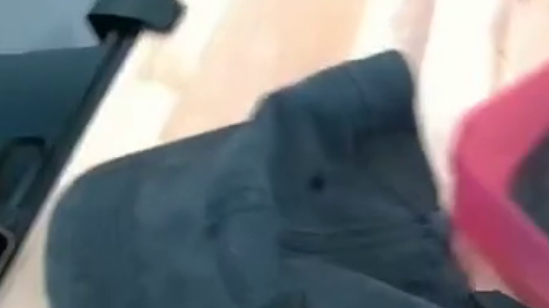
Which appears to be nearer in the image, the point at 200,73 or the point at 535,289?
the point at 535,289

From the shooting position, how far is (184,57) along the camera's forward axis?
0.34 metres

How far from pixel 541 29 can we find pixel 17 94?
321 mm

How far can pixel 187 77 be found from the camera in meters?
0.33

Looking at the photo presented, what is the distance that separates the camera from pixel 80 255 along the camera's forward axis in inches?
9.11

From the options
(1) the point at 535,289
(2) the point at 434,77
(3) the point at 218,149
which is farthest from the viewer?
(2) the point at 434,77

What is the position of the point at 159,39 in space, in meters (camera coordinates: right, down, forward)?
(-0.069, -0.070, 0.348)

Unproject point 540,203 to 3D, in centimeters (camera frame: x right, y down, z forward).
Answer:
(12.6, 2.3, 23.7)

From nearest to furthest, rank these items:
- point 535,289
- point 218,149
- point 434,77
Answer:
point 535,289
point 218,149
point 434,77

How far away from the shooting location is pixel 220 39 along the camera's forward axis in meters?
0.34

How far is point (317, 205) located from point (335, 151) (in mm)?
29

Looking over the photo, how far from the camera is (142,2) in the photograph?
353 mm

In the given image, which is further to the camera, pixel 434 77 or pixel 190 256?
pixel 434 77

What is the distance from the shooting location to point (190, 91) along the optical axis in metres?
0.32

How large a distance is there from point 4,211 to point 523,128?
0.27 m

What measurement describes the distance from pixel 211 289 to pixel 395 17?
0.21 meters

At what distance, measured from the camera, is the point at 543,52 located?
0.31 meters

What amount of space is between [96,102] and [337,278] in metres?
0.19

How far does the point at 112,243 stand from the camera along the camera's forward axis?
229mm

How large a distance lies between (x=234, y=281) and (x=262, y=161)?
51mm

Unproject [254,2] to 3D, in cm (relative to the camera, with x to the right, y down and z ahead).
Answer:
(-1.1, -9.7, 35.8)

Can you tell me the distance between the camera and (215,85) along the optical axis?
0.32m

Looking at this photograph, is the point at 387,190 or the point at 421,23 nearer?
the point at 387,190
